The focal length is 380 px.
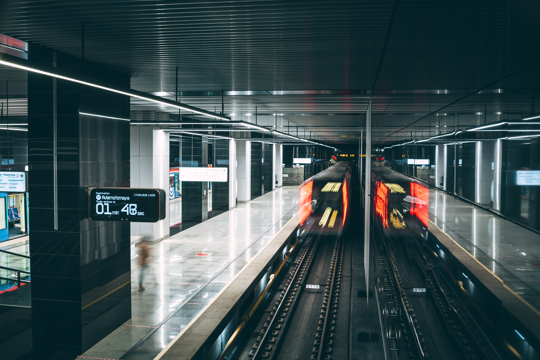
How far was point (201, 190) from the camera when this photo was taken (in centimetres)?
2039

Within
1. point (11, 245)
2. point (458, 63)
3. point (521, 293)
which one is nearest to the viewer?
point (521, 293)

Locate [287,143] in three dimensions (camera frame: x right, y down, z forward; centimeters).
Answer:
(144, -304, 3134)

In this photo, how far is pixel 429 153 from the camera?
9.75ft

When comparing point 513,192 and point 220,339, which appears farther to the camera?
point 220,339

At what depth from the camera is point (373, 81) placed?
8023 mm

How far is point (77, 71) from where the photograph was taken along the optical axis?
671 centimetres

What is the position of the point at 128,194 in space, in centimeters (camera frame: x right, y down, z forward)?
(-258, 27, 685)

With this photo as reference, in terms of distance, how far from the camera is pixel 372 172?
8.66 meters

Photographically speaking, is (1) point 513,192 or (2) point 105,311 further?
(2) point 105,311

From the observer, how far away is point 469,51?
5.18 m

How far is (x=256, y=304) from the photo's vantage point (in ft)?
33.6

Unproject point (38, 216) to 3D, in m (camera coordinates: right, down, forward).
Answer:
(-4.26, 0.68, 6.92)

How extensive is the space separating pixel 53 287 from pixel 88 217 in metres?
1.38

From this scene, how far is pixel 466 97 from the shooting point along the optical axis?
1688 mm

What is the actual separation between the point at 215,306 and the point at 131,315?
5.94ft

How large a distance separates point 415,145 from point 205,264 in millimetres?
9184

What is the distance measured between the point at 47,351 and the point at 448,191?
24.0ft

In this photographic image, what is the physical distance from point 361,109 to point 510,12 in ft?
38.9

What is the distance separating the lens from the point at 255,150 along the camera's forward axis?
103 ft

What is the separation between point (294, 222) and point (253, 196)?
12234 millimetres

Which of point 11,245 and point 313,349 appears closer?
point 313,349

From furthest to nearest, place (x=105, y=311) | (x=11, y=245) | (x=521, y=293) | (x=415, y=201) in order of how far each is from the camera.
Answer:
(x=11, y=245), (x=105, y=311), (x=415, y=201), (x=521, y=293)
